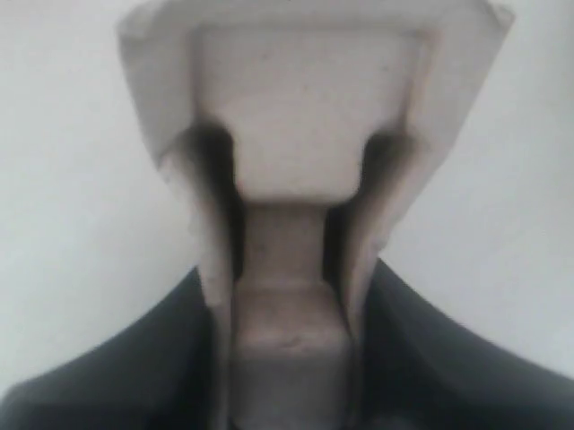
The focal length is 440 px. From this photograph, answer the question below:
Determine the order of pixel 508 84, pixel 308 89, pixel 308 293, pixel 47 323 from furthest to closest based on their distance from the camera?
pixel 508 84 → pixel 47 323 → pixel 308 293 → pixel 308 89

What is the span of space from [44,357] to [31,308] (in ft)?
0.047

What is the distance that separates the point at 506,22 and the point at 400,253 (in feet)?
0.293

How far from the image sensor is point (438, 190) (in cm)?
15.5

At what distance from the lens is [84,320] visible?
128 millimetres

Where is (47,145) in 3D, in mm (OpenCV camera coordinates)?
(-66, -14, 125)

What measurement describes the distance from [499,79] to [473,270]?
6.9 cm

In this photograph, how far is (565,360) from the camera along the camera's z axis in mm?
171

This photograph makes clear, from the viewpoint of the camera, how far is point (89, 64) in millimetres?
127

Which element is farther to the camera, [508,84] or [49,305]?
[508,84]

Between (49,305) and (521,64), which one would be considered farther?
(521,64)

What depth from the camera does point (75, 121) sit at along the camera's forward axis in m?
0.126

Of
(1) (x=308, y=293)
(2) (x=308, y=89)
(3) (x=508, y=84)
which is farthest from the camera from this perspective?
(3) (x=508, y=84)

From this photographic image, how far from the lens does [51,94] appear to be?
125 millimetres

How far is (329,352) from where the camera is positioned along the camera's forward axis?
87 millimetres

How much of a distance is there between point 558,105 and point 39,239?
18.2 cm

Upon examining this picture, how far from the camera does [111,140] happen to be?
0.422 ft

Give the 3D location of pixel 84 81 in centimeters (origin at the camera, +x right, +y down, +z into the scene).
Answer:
(-5.7, -3.2, 12.7)

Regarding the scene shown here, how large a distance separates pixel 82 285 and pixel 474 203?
0.132 m

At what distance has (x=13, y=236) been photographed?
123 millimetres

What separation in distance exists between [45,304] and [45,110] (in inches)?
2.13

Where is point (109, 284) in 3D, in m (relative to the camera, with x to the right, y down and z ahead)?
(-0.051, 0.026, 0.129)
